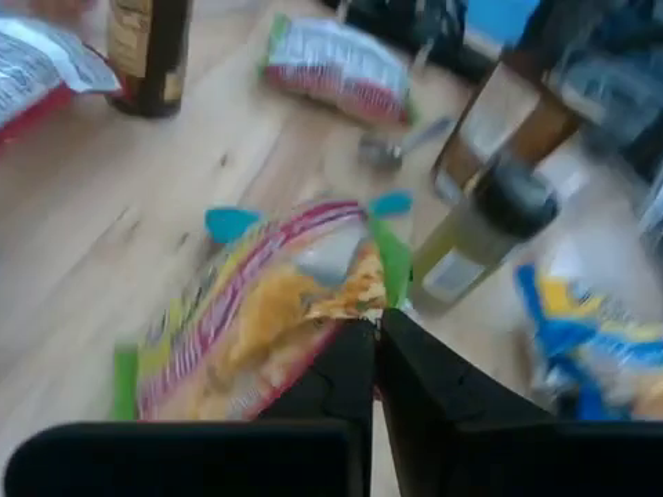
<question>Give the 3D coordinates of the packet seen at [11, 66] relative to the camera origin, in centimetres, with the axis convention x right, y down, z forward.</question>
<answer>(-15.6, -8.9, 21.1)</answer>
